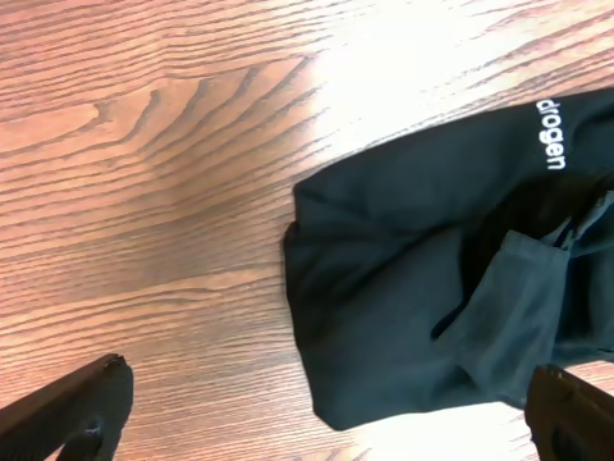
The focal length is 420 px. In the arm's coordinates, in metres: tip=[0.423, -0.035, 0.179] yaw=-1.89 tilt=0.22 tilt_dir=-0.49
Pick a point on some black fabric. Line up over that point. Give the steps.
Black fabric: at (511, 243)
Spot straight below the gripper: (319, 218)
Offset right in the picture ≈ 0.098 m
Offset up in the picture ≈ 0.000 m
Picture right, in the arm's axes = (cos(yaw), sin(yaw)) = (cos(-1.89), sin(-1.89)) = (-0.314, -0.949)
Picture up, in the arm's axes = (-sin(yaw), cos(yaw)) = (0.949, -0.314)
Move = offset right × picture right + offset up × picture up = 0.098 × (-0.314, -0.949) + 0.000 × (0.949, -0.314) = (-0.031, -0.093) m
Target = tip + move = (0.423, -0.035) + (-0.031, -0.093) = (0.392, -0.128) m
Distance to move = √((-0.031)² + (-0.093)²) = 0.098 m
Lined up to begin with (within 0.02 m)? 0.098 ≥ 0.02, so no
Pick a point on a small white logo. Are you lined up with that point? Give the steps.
Small white logo: at (550, 136)
Spot straight below the gripper: (319, 218)
Offset right in the picture ≈ 0.136 m
Offset up in the picture ≈ 0.053 m
Picture right, in the arm's axes = (cos(yaw), sin(yaw)) = (cos(-1.89), sin(-1.89)) = (-0.314, -0.949)
Picture up, in the arm's axes = (-sin(yaw), cos(yaw)) = (0.949, -0.314)
Move = offset right × picture right + offset up × picture up = 0.136 × (-0.314, -0.949) + 0.053 × (0.949, -0.314) = (0.008, -0.146) m
Target = tip + move = (0.423, -0.035) + (0.008, -0.146) = (0.431, -0.181) m
Distance to move = √(0.008² + (-0.146)²) = 0.146 m
Lined up (within 0.02 m)? 0.146 ≥ 0.02, so no
